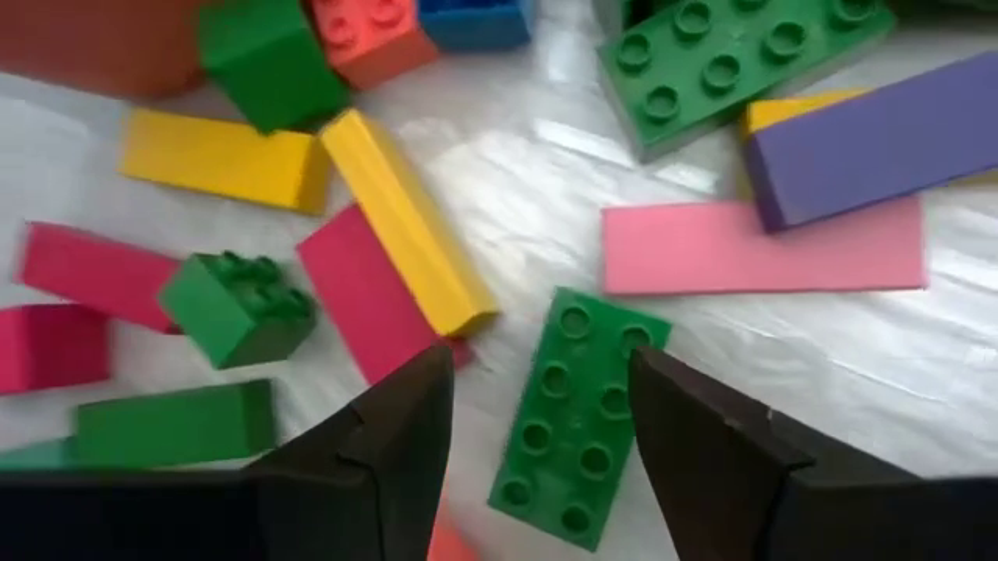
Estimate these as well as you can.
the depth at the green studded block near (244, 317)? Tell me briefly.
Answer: Roughly 14.8 cm from the viewpoint.
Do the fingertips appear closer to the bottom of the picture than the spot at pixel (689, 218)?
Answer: Yes.
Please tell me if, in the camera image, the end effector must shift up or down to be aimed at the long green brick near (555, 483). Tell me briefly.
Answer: Down from the camera's view.
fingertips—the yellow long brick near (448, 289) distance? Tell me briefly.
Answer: approx 4.4 cm
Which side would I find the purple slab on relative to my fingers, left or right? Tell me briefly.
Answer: From what I can see, right.
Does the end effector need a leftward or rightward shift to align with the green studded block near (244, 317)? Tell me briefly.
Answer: The answer is left.
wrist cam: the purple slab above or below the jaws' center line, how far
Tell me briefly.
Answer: Looks like 4.6 cm up.
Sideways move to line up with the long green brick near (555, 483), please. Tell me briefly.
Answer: For the long green brick near (555, 483): 0.5 cm right.
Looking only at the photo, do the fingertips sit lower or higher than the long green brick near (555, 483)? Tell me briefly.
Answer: In the photo, the fingertips appear higher than the long green brick near (555, 483).
